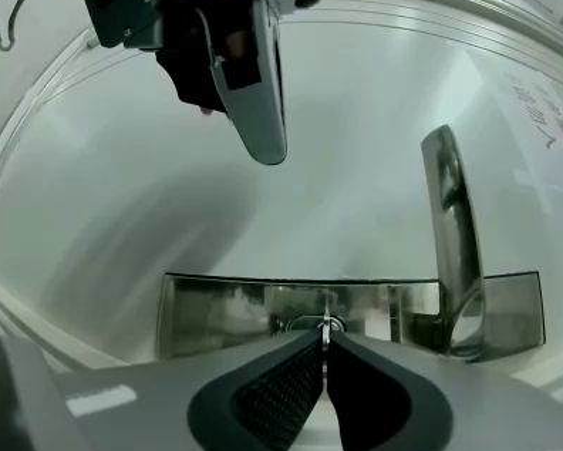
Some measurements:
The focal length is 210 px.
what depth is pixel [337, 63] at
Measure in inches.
Approximately 9.2 inches.
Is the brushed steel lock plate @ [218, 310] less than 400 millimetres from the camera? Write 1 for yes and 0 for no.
1
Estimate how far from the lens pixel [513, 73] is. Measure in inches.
It's 7.2 inches away.
